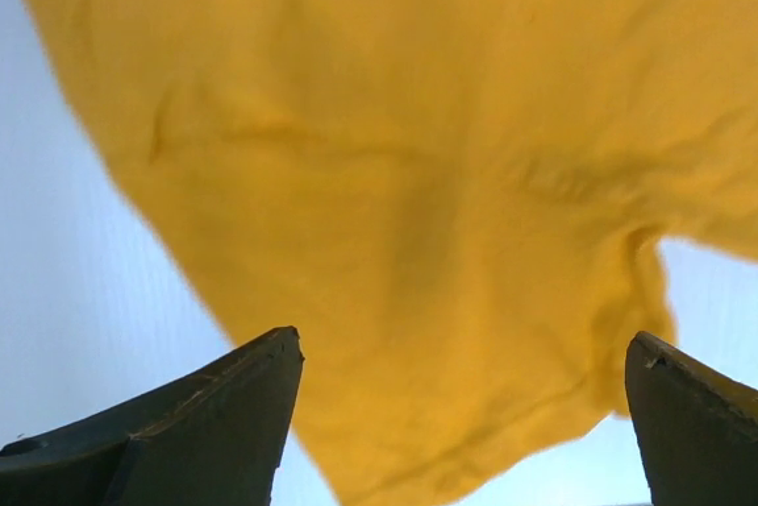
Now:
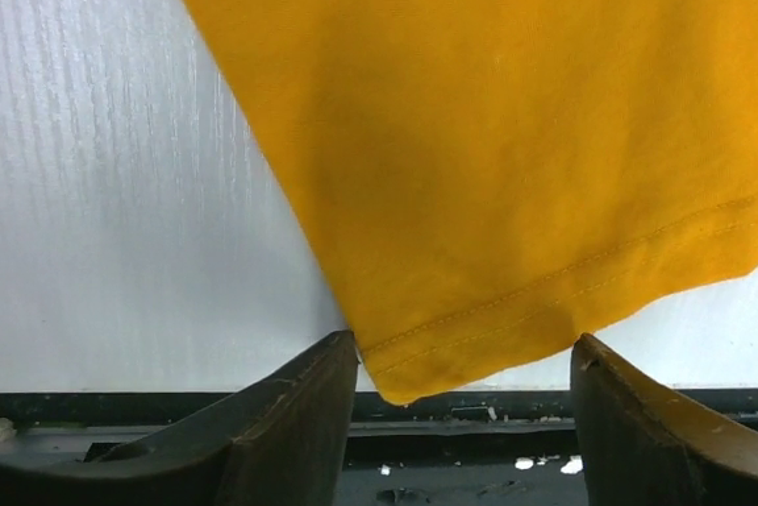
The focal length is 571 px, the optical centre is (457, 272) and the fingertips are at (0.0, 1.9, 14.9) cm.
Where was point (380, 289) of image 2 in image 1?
[350, 467]
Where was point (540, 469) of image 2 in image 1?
out of view
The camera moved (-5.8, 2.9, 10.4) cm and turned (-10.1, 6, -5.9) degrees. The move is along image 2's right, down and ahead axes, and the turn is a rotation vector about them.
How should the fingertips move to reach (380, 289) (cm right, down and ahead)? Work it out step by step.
In image 1: (350, 467)
Lens distortion: small
With the camera's turn undone = (350, 467) rotated by (10.1, -6, 5.9) degrees = (278, 349)
Parallax in x = 278 − 380 = -102 px
Pixels from centre = 278 − 457 = -179 px
Depth = (focal length × move right − pixels from centre × move ahead) ÷ parallax = (571 × (-5.8) − (-179) × 10.4) ÷ (-102) = (-3311.8 − (-1861.6)) ÷ (-102) = -1450.2 ÷ (-102) = 14.2 cm
Right of the camera = (x − centre x) × depth ÷ focal length = (380 − 457) × 14.2 ÷ 571 = -1.9 cm
Down from the camera = (y − centre y) × depth ÷ focal length = (289 − 272) × 14.2 ÷ 571 = 0.4 cm
From the fingertips = (right, down, depth) − fingertips = (-1.9, 0.4, 14.2) − (0.0, 1.9, 14.9) = (-1.9, -1.5, -0.7) cm
Between the fingers? maybe
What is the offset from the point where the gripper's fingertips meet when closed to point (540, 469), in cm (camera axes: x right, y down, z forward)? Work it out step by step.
In image 1: out of view, so can't triangulate
Depth ≈ 18.4 cm
Right of the camera = (x − centre x) × depth ÷ focal length = (540 − 457) × 18.4 ÷ 571 = 2.7 cm
Down from the camera = (y − centre y) × depth ÷ focal length = (469 − 272) × 18.4 ÷ 571 = 6.3 cm
From the fingertips = (right, down, depth) − fingertips = (2.7, 6.3, 18.4) − (0.0, 1.9, 14.9) = (2.7, 4.4, 3.5) cm
Between the fingers? no
